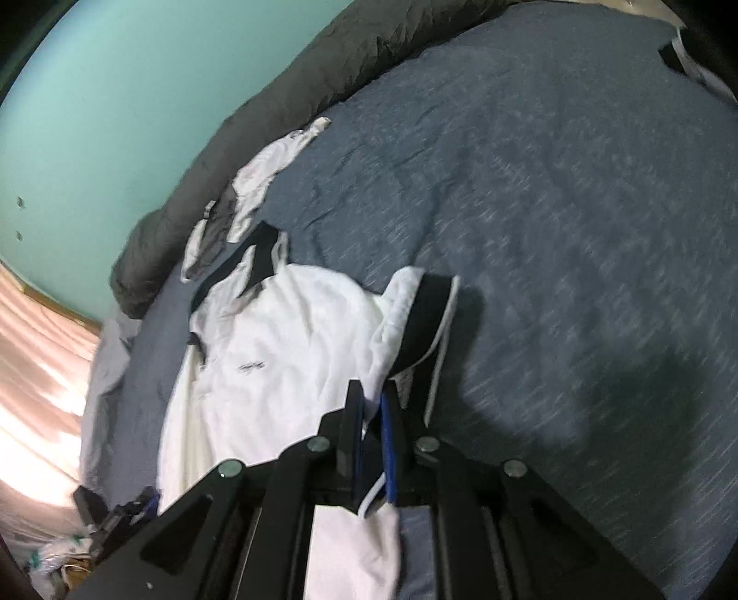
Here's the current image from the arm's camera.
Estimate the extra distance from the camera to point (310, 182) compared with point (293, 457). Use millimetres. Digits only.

352

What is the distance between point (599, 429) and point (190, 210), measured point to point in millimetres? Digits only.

997

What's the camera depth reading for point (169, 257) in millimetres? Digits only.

809

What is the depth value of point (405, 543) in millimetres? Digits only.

125

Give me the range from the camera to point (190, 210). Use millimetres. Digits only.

720

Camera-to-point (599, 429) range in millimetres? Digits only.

92

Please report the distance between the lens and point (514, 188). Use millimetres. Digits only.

180

